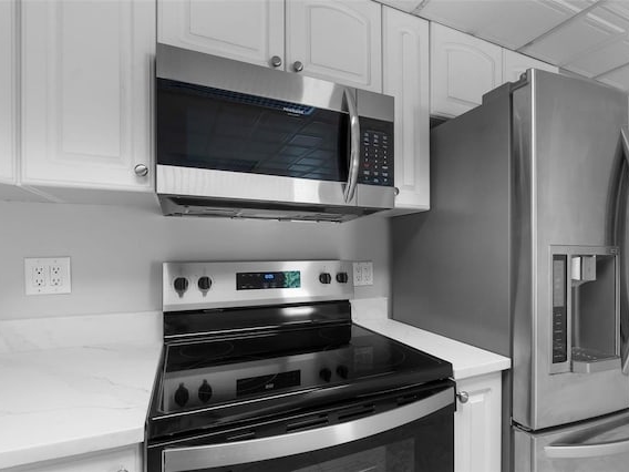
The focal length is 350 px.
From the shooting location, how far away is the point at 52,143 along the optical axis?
94 centimetres

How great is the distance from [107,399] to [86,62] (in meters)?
0.88

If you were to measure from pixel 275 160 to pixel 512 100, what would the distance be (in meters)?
0.78

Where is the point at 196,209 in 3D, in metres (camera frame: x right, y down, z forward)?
(-0.41, -0.09, 1.24)

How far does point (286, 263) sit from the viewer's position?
4.82 ft

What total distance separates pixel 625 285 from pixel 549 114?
2.05 feet

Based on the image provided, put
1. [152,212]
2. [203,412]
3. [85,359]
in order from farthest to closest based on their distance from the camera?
[152,212], [85,359], [203,412]

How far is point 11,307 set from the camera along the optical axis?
3.89 ft

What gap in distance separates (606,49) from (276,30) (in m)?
1.75

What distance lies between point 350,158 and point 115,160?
700 mm

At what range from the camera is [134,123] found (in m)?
1.02

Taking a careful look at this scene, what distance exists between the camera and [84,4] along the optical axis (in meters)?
0.97

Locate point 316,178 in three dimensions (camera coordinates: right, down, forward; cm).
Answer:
(1, -19, 115)

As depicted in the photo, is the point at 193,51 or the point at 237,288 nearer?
the point at 193,51

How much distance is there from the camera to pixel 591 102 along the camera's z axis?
3.58ft

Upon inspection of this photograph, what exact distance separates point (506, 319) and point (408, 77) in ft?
3.21

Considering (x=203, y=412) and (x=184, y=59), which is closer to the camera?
(x=203, y=412)

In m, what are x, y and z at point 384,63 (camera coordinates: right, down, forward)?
(0.27, -0.67, 1.35)

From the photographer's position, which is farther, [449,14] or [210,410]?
[449,14]

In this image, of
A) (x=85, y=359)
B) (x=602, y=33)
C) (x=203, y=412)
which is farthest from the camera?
(x=602, y=33)

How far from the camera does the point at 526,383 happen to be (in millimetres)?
1046

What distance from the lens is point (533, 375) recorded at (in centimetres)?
103

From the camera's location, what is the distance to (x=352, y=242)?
167cm
